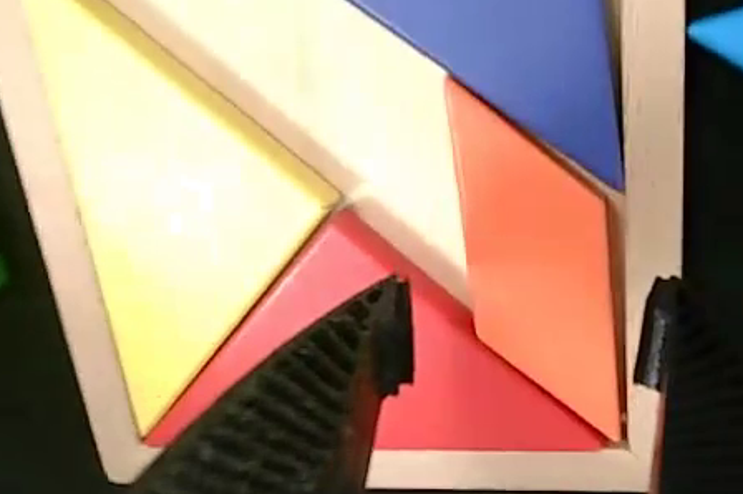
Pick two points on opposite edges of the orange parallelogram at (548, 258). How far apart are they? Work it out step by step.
Real size ~ 2.7 cm
Endpoints: (468, 268), (615, 251)
Size in pixels = sqrt((615 - 468)**2 + (268 - 251)**2) = 148 px
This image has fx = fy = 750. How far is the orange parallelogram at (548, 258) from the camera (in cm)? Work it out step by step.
Distance from the camera = focal length * real size / size in pixels = 750 * 2.7 / 148 = 13.7 cm
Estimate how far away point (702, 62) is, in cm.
12.9
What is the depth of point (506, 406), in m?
0.150
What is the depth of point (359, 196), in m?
0.142
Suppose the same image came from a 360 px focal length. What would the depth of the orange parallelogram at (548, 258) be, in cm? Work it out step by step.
Distance from the camera = focal length * real size / size in pixels = 360 * 2.7 / 148 = 6.6 cm
